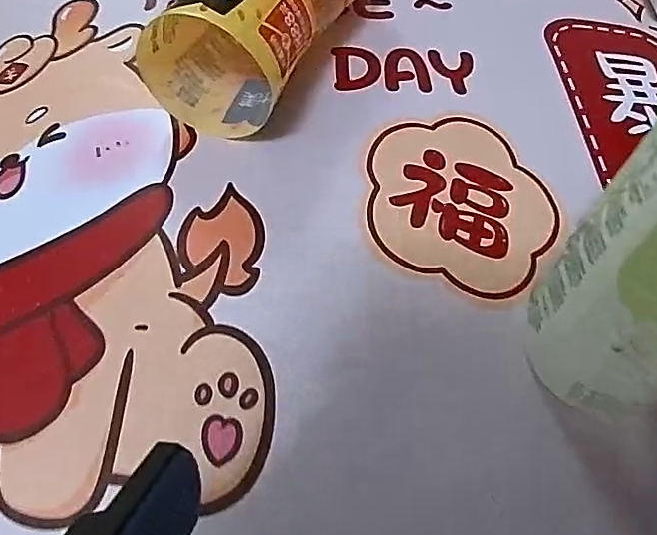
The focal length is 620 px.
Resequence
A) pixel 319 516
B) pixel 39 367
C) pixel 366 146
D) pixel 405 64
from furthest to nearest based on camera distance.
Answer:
pixel 405 64, pixel 366 146, pixel 39 367, pixel 319 516

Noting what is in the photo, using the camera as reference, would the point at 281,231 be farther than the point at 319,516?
Yes

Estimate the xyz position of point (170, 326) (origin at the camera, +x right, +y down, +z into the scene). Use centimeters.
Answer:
(-5.6, 2.0, 21.2)

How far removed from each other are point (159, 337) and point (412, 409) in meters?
0.09

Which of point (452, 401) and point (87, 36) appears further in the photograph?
point (87, 36)

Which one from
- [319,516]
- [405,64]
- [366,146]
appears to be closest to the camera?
[319,516]

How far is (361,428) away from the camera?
19.6 cm

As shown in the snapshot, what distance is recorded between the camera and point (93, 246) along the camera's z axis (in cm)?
22.8

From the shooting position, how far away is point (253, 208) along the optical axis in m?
0.24

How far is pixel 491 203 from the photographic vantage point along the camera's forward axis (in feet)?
0.80

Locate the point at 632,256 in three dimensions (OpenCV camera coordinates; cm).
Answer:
(7.6, -0.3, 14.0)

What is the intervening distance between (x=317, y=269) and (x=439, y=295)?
4.5 cm

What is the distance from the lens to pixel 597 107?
0.28 metres

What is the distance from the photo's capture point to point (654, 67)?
0.30m

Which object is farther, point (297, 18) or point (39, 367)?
point (297, 18)

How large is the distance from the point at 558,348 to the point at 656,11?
0.26 metres

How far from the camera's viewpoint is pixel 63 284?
219 millimetres

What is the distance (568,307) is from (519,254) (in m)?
0.06

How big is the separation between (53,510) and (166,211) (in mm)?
120

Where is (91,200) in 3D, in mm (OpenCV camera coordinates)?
(-98, -28, 239)

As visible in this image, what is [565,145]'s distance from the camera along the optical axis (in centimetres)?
26.3

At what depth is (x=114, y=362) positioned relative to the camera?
20.5cm

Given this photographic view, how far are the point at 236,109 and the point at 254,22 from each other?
4.3 cm
